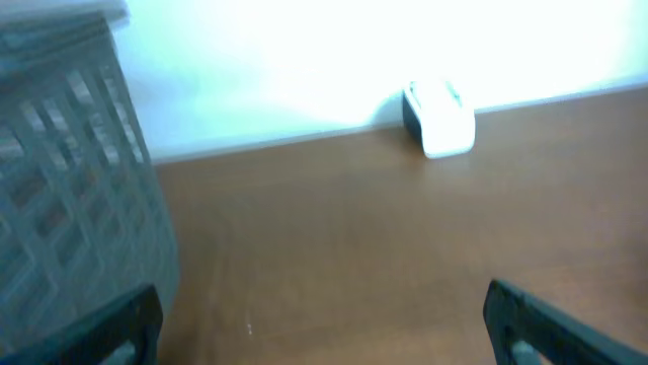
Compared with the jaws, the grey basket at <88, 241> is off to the left.
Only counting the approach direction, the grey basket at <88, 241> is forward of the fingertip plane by 4.1 inches.
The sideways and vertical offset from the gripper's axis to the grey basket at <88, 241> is 6.1 inches to the left and 2.2 inches down.
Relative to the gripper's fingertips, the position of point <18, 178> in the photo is higher.
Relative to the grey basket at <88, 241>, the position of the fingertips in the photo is lower.
